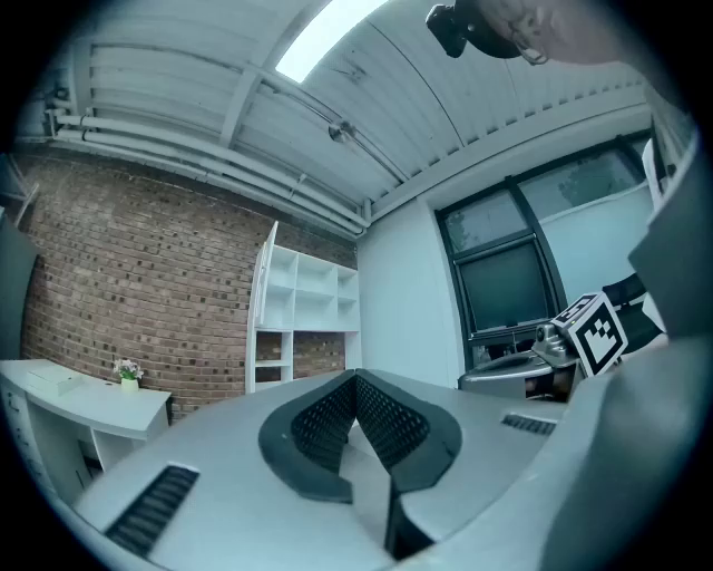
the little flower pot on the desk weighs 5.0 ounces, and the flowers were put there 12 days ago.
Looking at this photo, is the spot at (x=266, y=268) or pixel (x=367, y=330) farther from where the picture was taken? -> Pixel (x=367, y=330)
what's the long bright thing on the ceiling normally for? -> it's used to light up the room.
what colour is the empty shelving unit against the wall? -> white
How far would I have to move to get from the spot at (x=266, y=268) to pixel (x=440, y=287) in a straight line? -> 1.42 m
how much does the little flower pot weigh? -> the little flower pot weighs 5.0 ounces.
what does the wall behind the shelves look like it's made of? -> brick
